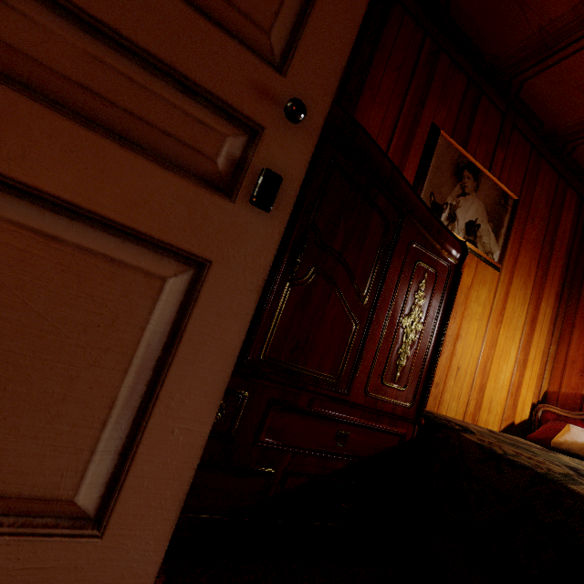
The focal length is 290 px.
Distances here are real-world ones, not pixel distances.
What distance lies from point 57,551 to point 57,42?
0.99m

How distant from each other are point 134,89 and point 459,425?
5.70 feet

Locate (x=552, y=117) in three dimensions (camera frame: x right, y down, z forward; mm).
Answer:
(2035, -1365, 2281)

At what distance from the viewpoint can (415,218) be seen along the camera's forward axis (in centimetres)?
119

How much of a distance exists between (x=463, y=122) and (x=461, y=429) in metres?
2.02

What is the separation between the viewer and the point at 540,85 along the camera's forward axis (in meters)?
2.09

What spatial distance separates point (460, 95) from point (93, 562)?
290 cm

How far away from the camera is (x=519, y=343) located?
7.89ft

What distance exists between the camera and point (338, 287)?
1.04m

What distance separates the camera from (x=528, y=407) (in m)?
2.48

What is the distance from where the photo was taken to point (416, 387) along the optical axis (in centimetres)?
122

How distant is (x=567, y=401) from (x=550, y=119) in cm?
230

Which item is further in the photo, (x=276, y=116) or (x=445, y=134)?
(x=445, y=134)

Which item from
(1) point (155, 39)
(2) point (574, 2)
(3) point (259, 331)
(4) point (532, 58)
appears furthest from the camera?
(4) point (532, 58)

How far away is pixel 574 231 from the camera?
108 inches

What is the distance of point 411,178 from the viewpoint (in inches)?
73.8

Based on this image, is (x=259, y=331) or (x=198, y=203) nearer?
(x=198, y=203)

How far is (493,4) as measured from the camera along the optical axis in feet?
5.77

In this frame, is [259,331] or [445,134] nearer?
[259,331]

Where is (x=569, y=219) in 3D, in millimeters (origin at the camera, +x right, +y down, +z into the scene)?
(2572, -672, 2703)

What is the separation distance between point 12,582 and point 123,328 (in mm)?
500

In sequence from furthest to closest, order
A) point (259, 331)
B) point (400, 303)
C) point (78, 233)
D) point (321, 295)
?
point (400, 303) > point (321, 295) > point (259, 331) > point (78, 233)

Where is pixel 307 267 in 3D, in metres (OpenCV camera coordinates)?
(0.05, -0.08, 0.98)
